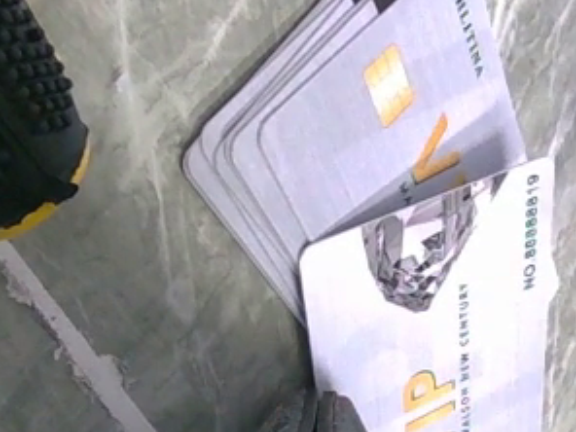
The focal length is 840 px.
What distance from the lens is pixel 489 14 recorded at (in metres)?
0.164

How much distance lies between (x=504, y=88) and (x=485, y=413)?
6.6 cm

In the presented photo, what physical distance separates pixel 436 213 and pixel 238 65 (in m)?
0.045

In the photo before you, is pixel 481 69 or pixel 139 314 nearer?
pixel 139 314

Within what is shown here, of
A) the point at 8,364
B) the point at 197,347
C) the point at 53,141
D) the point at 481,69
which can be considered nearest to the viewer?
the point at 53,141

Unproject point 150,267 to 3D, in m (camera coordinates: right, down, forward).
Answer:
(-0.019, 0.008, 0.123)

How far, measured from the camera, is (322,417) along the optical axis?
0.125 m

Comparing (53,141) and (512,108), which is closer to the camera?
(53,141)

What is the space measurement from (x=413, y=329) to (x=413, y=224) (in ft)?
0.067

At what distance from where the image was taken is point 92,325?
118 millimetres

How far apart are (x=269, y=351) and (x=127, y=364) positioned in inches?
1.09

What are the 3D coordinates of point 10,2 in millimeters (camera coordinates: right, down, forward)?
(-25, -19, 80)

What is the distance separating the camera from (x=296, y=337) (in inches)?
5.74

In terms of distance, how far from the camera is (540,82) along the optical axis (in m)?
0.181

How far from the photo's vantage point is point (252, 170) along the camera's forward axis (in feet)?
0.410

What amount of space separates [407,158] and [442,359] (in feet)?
0.133

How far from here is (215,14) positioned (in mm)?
122

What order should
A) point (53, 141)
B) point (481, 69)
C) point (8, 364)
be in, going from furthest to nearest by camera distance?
1. point (481, 69)
2. point (8, 364)
3. point (53, 141)

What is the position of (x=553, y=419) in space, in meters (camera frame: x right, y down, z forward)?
(0.072, 0.055, 0.219)

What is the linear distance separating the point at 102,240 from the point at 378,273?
0.050 metres

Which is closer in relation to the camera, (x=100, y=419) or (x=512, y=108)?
(x=100, y=419)

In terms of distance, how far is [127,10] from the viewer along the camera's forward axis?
0.371 ft

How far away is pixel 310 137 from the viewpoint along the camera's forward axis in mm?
130
